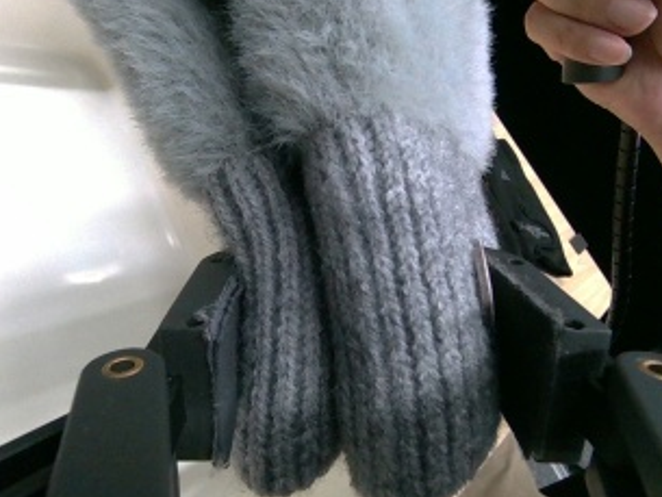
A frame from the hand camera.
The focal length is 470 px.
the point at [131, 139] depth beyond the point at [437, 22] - 18 centimeters.
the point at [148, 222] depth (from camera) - 25 centimeters.
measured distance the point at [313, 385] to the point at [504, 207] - 47 centimeters.
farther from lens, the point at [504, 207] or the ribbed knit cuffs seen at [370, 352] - The point at [504, 207].
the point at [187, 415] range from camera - 7 centimeters.
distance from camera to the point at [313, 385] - 8 centimeters.
